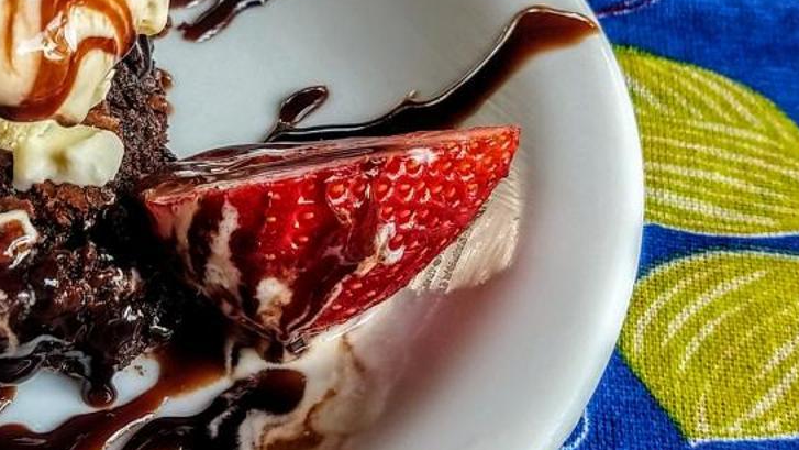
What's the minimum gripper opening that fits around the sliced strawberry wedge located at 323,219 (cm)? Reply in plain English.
To fit around the sliced strawberry wedge located at 323,219, the fingers should spread 1.9 centimeters.
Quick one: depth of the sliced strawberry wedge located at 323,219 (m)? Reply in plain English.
Measured from the camera, the sliced strawberry wedge located at 323,219 is 0.263 meters away.
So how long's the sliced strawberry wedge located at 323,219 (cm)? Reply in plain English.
End to end, the sliced strawberry wedge located at 323,219 spans about 3.7 centimeters.
